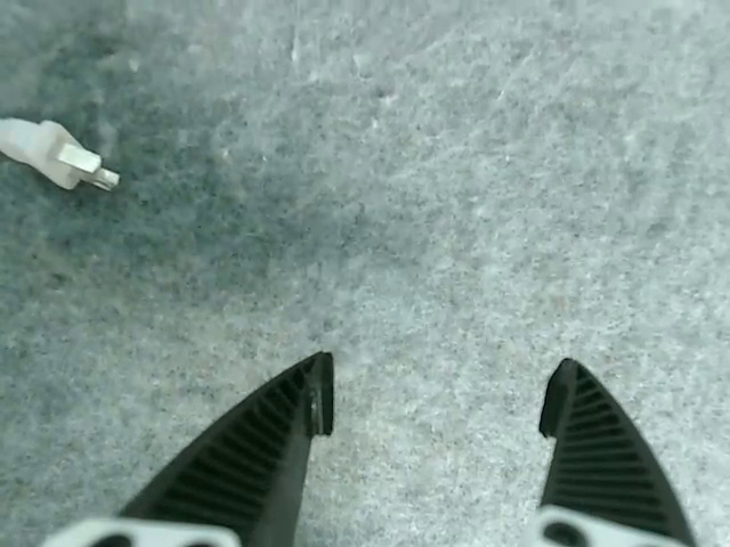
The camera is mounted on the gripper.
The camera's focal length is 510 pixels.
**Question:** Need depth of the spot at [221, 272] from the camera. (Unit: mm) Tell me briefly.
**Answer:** Depth: 174 millimeters.

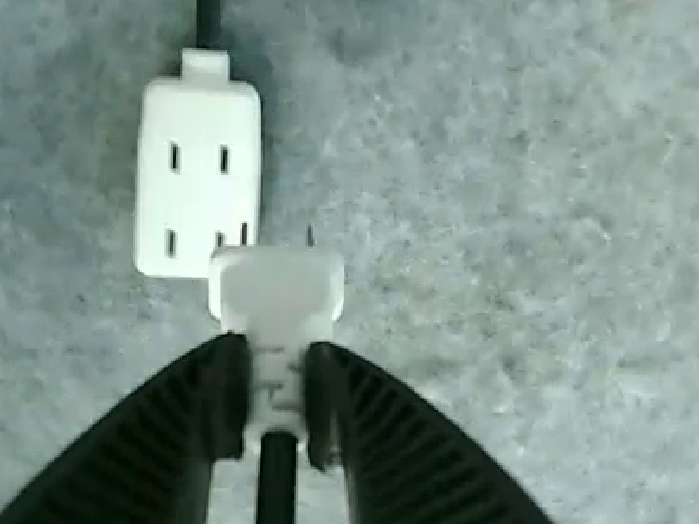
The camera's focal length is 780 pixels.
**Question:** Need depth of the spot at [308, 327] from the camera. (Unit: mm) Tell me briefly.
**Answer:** Depth: 129 millimeters.

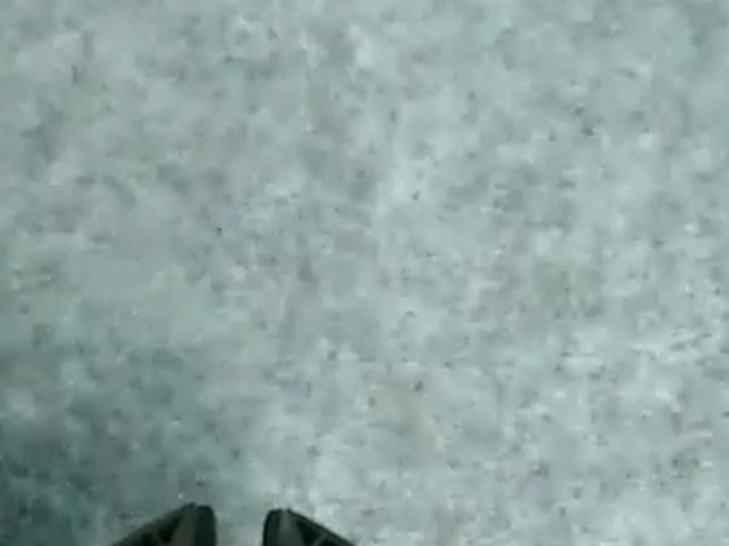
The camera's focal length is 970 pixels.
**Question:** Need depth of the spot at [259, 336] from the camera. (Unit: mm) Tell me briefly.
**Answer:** Depth: 132 millimeters.

